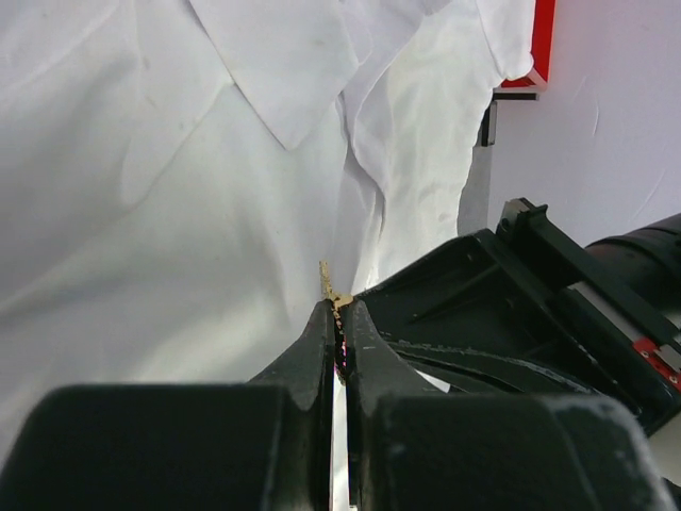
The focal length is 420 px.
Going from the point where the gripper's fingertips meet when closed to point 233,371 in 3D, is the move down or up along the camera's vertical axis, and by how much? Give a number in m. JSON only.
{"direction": "down", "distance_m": 0.031}

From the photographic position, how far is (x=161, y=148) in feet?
0.449

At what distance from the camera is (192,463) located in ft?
0.098

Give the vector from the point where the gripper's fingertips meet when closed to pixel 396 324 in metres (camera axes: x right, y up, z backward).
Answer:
(0.023, -0.010, -0.032)

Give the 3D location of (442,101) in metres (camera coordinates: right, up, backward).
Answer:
(0.096, 0.156, -0.416)

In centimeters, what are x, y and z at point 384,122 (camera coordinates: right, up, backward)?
(2.7, 9.5, -29.5)

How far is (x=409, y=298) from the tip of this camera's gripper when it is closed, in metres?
0.051

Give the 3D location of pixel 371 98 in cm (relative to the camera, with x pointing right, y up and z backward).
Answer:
(1.7, 10.3, -27.1)

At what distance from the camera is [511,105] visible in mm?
767

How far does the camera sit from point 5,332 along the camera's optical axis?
0.333ft

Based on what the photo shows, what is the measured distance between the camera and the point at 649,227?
0.641ft

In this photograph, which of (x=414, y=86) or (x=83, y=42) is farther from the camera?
(x=414, y=86)

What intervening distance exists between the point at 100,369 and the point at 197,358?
0.041m

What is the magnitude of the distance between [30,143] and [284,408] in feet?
0.353

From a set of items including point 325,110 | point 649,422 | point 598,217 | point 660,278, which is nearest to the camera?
point 649,422

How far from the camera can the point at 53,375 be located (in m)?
0.112

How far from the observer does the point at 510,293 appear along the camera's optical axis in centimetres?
17.7

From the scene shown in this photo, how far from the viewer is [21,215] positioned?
4.07 inches

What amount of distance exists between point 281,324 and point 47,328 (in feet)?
0.369

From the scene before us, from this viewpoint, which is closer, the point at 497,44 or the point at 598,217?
the point at 497,44

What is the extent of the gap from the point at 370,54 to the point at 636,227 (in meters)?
0.695

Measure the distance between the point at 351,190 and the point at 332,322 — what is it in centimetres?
15.5

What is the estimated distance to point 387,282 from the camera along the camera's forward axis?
0.643 feet

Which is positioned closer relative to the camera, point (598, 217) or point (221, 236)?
point (221, 236)

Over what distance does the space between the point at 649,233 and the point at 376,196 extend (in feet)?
0.531

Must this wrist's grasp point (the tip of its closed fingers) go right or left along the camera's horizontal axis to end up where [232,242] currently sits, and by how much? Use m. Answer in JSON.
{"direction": "left", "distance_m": 0.046}

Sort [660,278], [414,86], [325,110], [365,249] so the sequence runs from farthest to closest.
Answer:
[414,86], [365,249], [325,110], [660,278]
